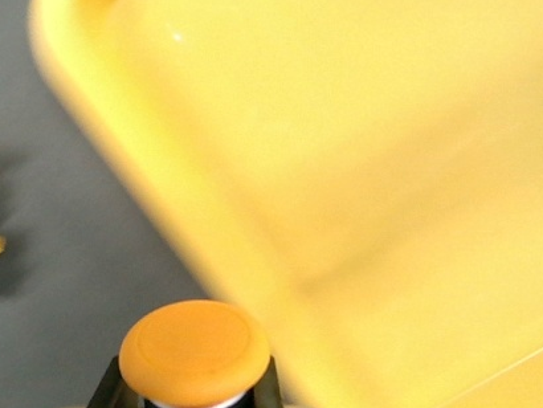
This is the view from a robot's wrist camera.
the yellow button @ 192,351 distance from viewpoint: 13 cm.
the tray @ 386,155 distance to camera: 25 cm.
the spot at pixel 513,135 camera range: 26 cm.
est. distance the tray @ 386,155 to the yellow button @ 192,351: 16 cm.
the spot at pixel 317,27 vs the spot at pixel 371,382 nearer: The spot at pixel 317,27.
